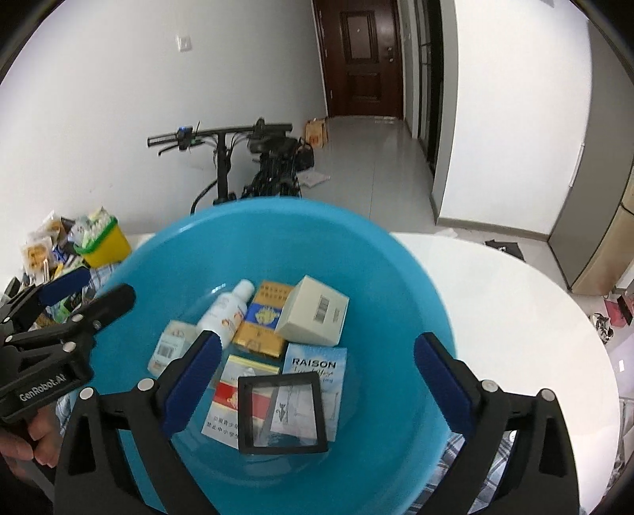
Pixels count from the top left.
For my depth test, please say which of the surface at (395, 160) and the blue basin seen at (396, 285) is the farther object. Answer: The surface at (395, 160).
How far back from the lens is the surface at (468, 384) (inches)? Answer: 2.5 in.
Can you tell if the surface at (372, 467) is closer to the camera than the surface at (368, 398)? Answer: Yes.
What distance separates the surface at (190, 149) from the camera (inches)? Answer: 38.2 in.
How far apart are the blue basin seen at (396, 285) and the surface at (363, 202) in real space, point to point (inches)? Answer: 63.4 in.
Would you say the surface at (292, 470) lies more than 3 in from where the camera is? Answer: Yes.
Does the gap between the lens and the surface at (363, 202) exceed 100 in? Answer: No.
